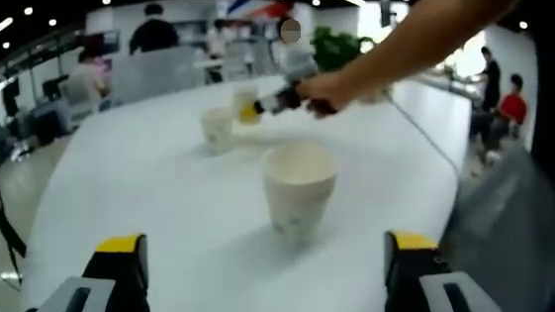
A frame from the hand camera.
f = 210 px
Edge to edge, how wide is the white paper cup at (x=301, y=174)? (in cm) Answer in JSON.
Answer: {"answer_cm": 6.1}
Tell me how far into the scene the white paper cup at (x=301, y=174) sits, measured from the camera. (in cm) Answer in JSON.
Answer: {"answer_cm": 18.5}
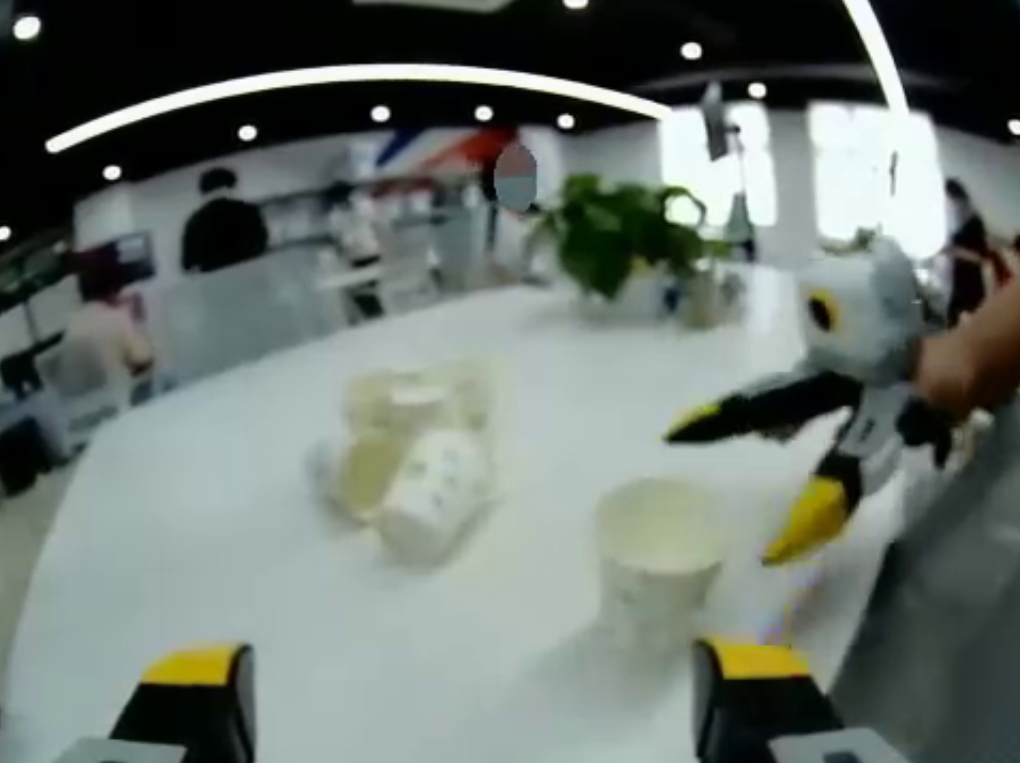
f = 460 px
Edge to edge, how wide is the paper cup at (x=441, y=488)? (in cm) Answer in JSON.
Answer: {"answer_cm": 6.3}
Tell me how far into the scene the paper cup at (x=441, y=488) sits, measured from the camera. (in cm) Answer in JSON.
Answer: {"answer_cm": 30.9}
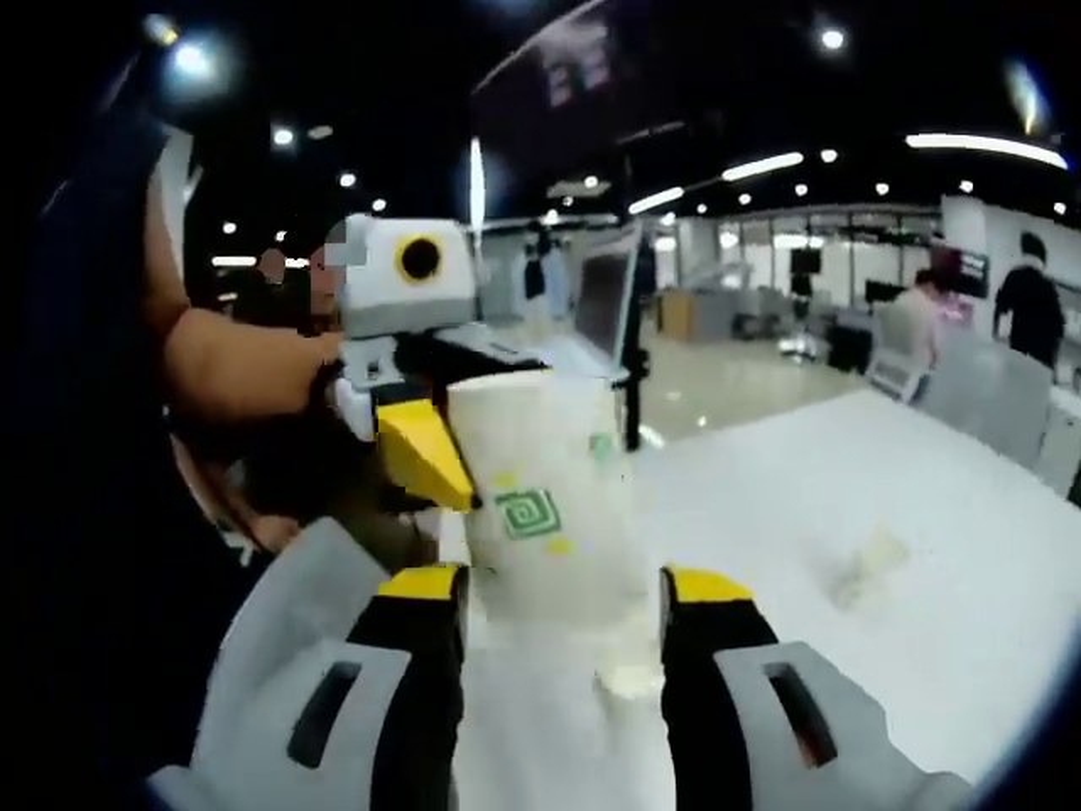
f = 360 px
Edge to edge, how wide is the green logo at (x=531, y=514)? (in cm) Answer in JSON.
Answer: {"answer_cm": 1.5}
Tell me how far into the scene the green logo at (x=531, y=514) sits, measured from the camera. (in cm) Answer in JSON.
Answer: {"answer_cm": 9.5}
